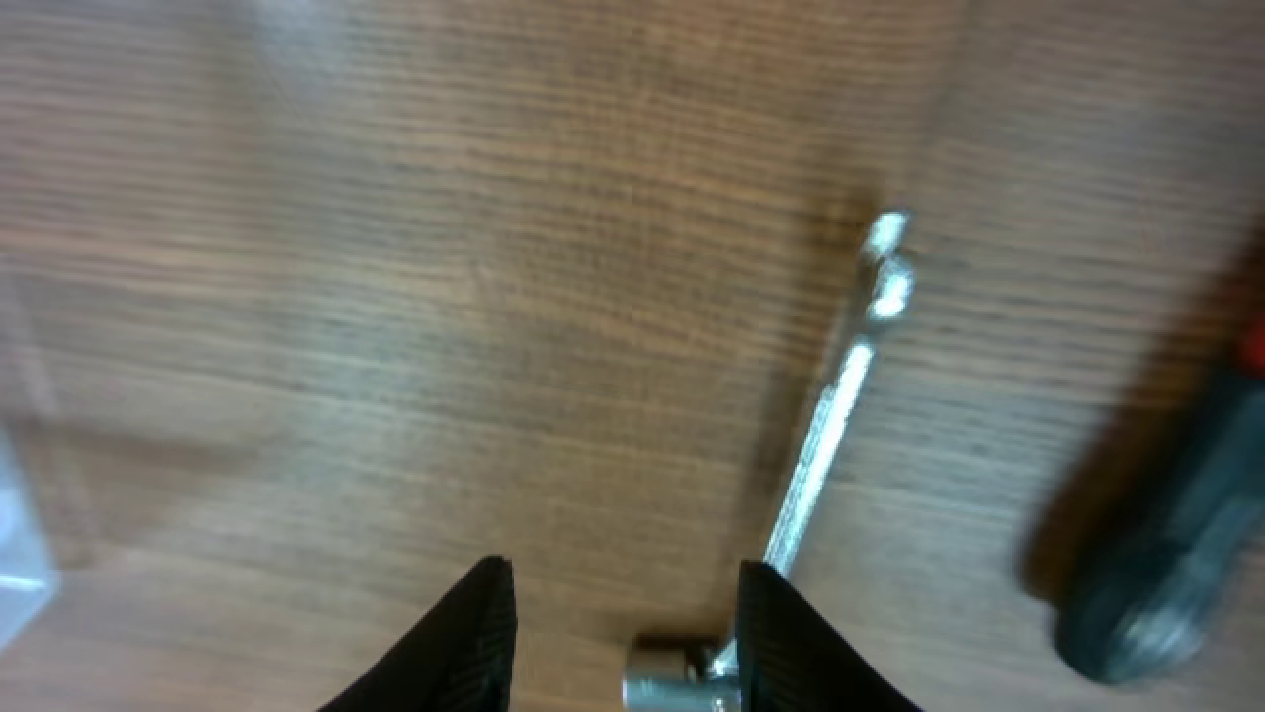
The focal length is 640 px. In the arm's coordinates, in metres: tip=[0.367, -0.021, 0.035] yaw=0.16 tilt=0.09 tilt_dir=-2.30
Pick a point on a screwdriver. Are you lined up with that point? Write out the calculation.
Screwdriver: at (1153, 574)
Going straight down, the gripper lands at: (643, 413)
Offset right in the image ≈ 0.100 m
Offset up in the image ≈ -0.020 m
Image right, in the arm's axes = (cos(yaw), sin(yaw)) = (cos(0.16), sin(0.16)) = (0.987, 0.159)
Image up, in the arm's axes = (-sin(yaw), cos(yaw)) = (-0.159, 0.987)
Move = offset right * image right + offset up * image up = 0.100 * (0.987, 0.159) + (-0.020) * (-0.159, 0.987) = (0.102, -0.004) m
New position = tip + move = (0.367, -0.021) + (0.102, -0.004) = (0.469, -0.025) m
Distance to move = sqrt(0.102^2 + (-0.004)^2) = 0.102 m
Lined up (within 0.02 m)? 0.102 >= 0.02, so no
